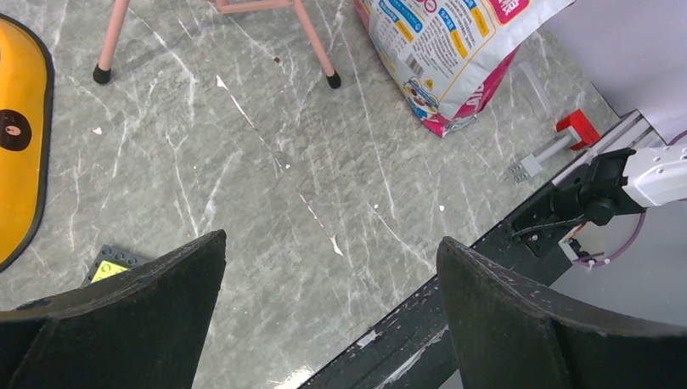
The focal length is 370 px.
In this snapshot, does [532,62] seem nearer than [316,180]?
No

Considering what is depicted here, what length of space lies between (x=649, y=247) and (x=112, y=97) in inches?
35.26

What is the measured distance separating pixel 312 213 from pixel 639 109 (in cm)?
67.5

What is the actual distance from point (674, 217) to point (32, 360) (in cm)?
88.8

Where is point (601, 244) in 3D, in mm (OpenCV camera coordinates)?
(436, 84, 609)

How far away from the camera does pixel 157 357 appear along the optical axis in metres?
0.096

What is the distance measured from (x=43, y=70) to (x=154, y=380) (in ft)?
1.876

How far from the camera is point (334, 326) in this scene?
1.622 feet

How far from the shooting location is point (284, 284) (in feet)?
1.624

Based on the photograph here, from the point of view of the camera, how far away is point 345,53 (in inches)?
23.83

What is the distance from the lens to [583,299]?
0.578 meters

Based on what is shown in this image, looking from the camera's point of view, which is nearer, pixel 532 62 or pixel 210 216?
pixel 210 216

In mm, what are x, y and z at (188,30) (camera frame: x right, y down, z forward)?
(-235, -251, 559)

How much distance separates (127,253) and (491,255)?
1.672ft

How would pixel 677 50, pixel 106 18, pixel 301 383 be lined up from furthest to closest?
pixel 677 50, pixel 106 18, pixel 301 383

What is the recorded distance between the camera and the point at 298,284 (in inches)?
19.62

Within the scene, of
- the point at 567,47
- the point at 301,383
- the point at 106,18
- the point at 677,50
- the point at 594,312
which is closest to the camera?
the point at 594,312

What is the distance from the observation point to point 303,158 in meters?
0.545

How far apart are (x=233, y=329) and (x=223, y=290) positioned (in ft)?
0.169

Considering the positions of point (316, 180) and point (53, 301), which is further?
point (316, 180)

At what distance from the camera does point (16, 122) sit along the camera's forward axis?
0.448 metres

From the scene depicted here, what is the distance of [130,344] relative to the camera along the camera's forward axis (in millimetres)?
84

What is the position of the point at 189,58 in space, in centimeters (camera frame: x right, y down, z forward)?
(-22.9, -20.4, 54.8)
